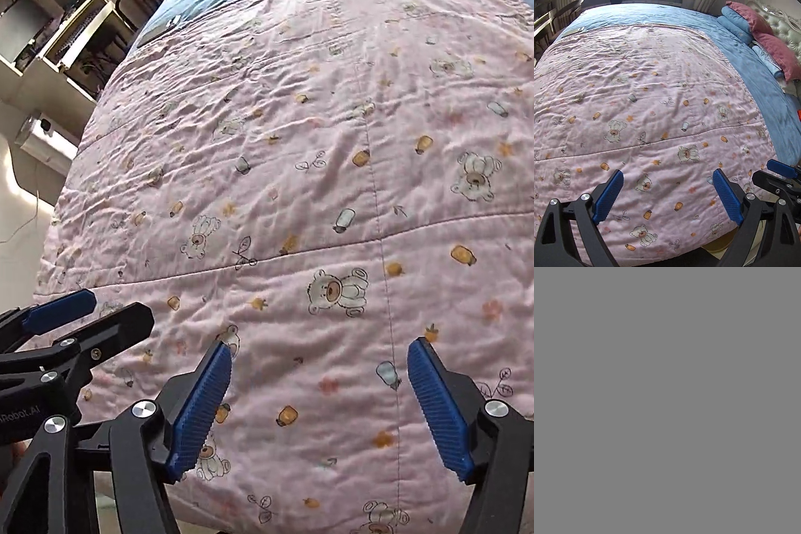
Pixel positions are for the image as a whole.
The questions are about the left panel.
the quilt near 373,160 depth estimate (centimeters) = 32.3
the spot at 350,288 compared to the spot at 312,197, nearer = spot at 350,288
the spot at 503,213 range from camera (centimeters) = 24.2
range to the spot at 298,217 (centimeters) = 33.9
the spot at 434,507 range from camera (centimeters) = 20.0
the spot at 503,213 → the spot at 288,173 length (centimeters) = 23.6
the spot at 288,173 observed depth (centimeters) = 36.5
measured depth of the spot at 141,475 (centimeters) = 6.0
